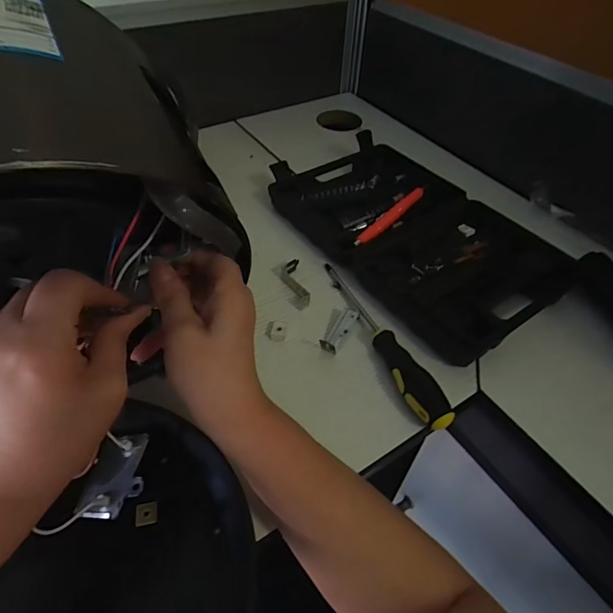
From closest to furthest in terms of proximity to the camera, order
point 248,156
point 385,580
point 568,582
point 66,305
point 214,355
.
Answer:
point 66,305, point 214,355, point 385,580, point 568,582, point 248,156

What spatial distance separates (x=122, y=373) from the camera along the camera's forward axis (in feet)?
0.737

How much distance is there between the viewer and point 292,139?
73.5 centimetres

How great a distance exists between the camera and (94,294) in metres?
0.216

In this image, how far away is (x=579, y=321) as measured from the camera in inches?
18.29

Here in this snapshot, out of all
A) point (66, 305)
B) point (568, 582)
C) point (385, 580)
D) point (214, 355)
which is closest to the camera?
point (66, 305)

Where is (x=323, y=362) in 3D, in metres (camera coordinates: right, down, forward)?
(0.016, 0.055, 0.422)

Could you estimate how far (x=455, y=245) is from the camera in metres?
0.522

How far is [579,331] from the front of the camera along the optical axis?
0.458m

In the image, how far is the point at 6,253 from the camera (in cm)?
22.4

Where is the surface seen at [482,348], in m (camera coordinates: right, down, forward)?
(0.165, 0.039, 0.402)

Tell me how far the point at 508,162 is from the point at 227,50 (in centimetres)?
45.3

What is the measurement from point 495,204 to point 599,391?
34.6 centimetres

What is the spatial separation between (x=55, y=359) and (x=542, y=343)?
46.0cm

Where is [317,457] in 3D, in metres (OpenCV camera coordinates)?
(0.007, 0.100, 0.282)

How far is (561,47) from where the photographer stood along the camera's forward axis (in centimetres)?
57.7

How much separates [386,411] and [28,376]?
0.287m

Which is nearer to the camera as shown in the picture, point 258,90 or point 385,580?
point 385,580

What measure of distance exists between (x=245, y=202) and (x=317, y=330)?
0.234 metres

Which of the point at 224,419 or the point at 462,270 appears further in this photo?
the point at 462,270

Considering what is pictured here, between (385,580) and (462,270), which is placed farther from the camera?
(462,270)

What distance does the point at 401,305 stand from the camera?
453mm

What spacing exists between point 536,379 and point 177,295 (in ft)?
1.155
